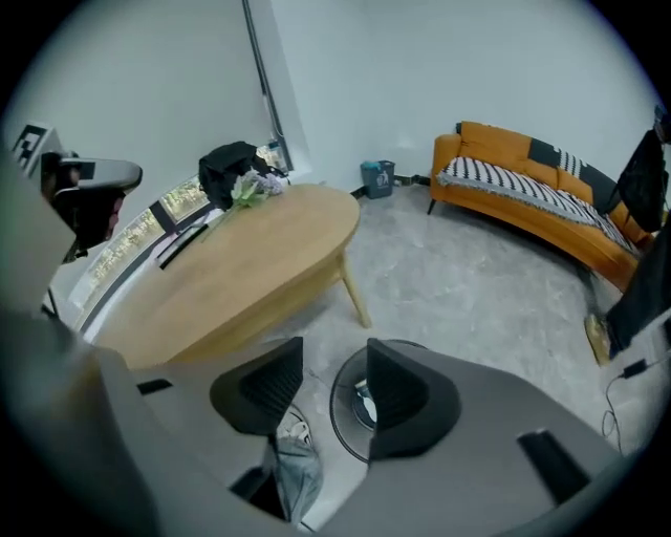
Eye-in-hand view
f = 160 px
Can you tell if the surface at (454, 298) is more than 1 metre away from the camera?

no

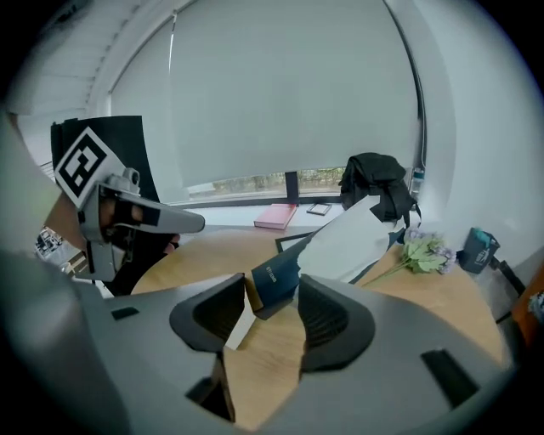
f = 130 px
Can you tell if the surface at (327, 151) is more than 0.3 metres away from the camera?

yes

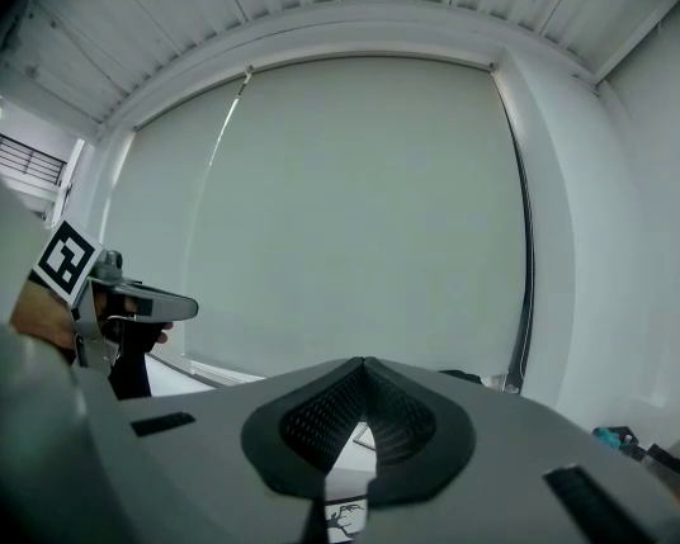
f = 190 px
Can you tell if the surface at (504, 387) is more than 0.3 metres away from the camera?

yes

